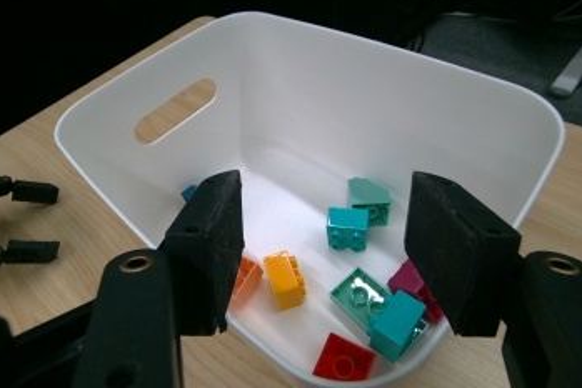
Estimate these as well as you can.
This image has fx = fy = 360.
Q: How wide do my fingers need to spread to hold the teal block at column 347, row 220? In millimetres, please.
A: 30 mm
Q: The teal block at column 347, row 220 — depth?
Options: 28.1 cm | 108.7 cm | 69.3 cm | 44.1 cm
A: 28.1 cm
